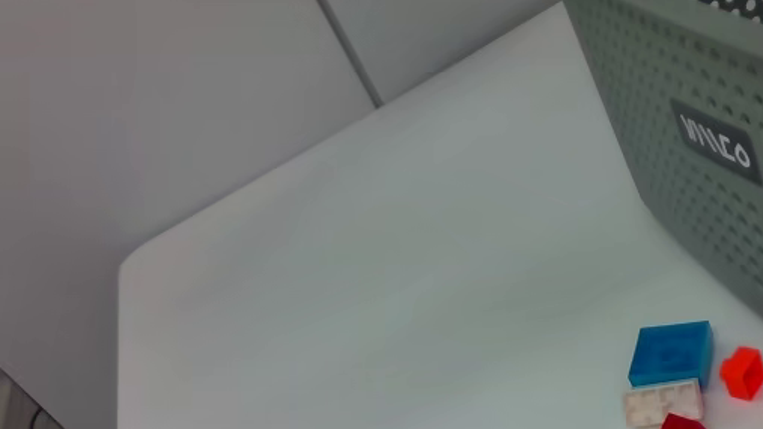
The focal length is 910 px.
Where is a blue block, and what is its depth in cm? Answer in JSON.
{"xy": [673, 352], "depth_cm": 39.6}
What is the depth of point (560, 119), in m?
0.60
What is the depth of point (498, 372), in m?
0.45
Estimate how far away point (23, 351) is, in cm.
73.4
